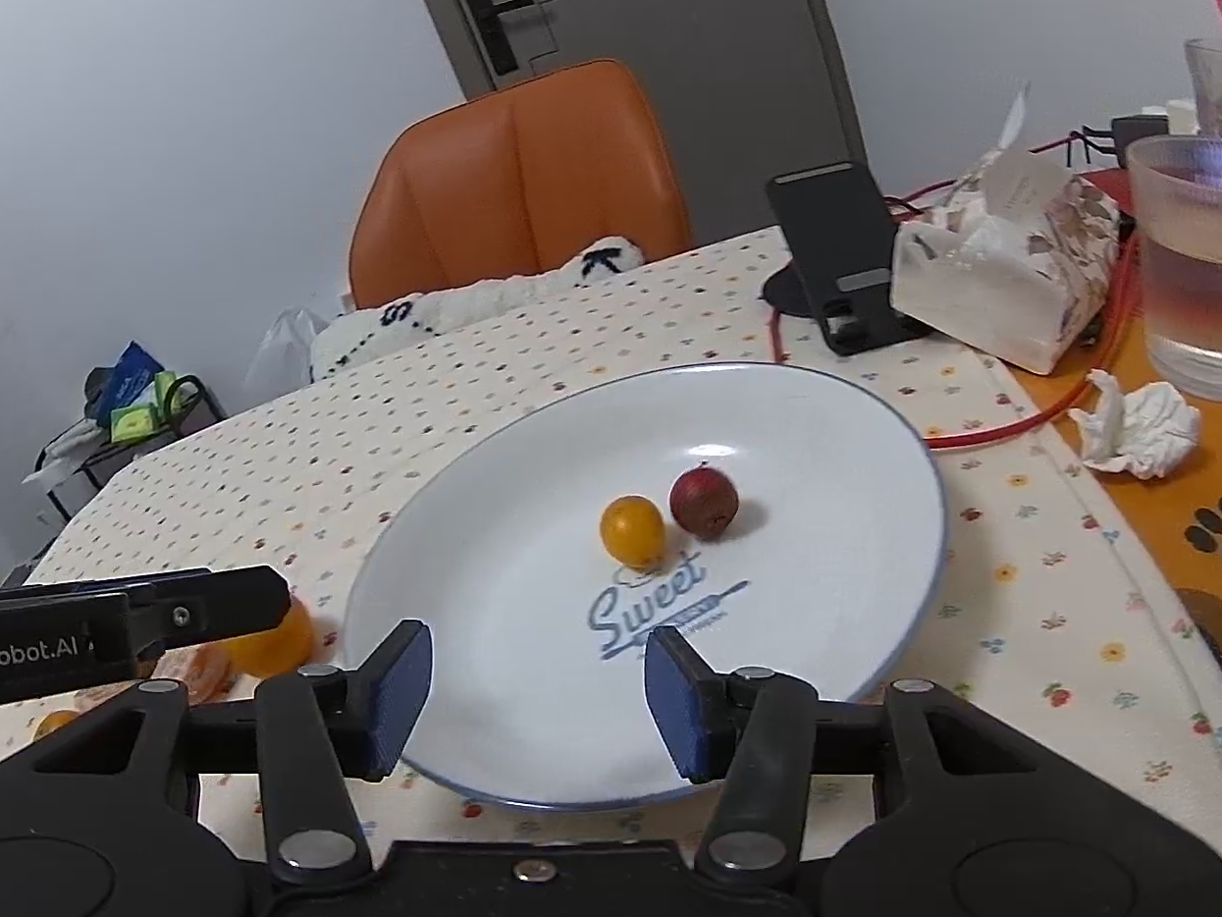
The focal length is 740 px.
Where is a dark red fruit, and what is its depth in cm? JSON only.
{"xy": [703, 503], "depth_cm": 25.4}
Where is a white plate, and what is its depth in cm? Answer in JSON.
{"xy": [857, 445], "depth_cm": 24.0}
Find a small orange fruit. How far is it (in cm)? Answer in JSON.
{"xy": [632, 529], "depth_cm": 25.9}
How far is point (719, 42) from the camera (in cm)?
145.1
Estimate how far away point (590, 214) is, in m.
0.79
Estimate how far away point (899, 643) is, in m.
0.16
